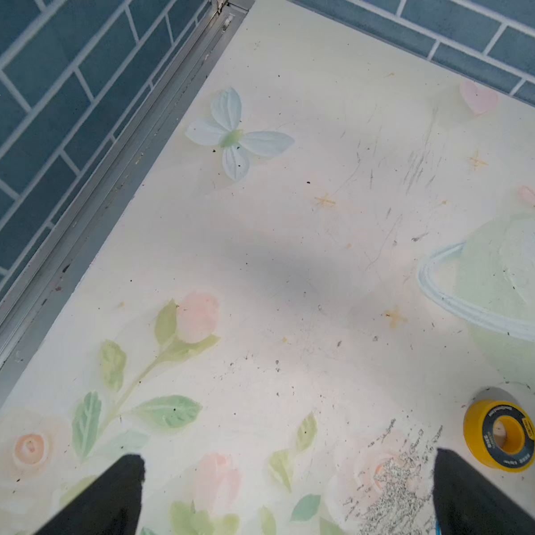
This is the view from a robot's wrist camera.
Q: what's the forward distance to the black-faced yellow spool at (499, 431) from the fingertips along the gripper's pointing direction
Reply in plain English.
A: The approach-axis offset between the TCP and the black-faced yellow spool at (499, 431) is 0.125 meters.
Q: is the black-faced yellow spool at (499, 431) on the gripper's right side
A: yes
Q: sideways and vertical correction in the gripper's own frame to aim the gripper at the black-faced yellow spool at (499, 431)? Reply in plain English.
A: To line the gripper up with the black-faced yellow spool at (499, 431) in its own frame, it should move 0.194 meters to the right and 0.145 meters down.
